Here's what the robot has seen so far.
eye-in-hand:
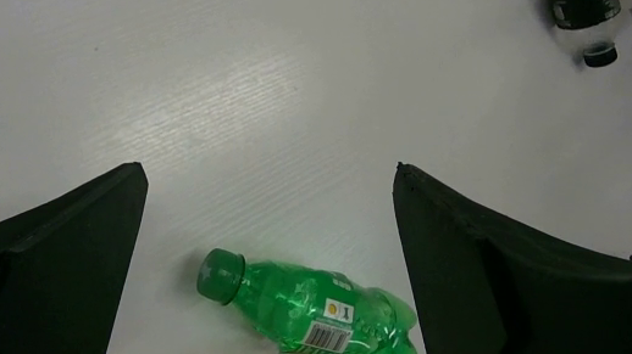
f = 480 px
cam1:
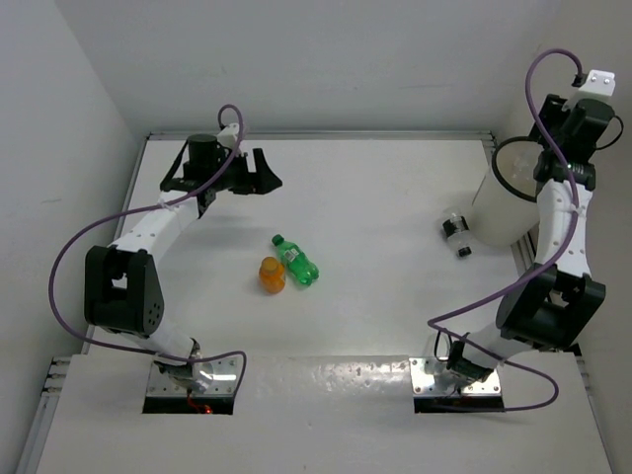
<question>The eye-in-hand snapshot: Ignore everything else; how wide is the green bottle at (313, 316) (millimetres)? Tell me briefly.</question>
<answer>Around 52mm across.</answer>
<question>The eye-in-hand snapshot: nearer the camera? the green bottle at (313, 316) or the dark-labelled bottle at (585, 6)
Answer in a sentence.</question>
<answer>The green bottle sits closer.</answer>
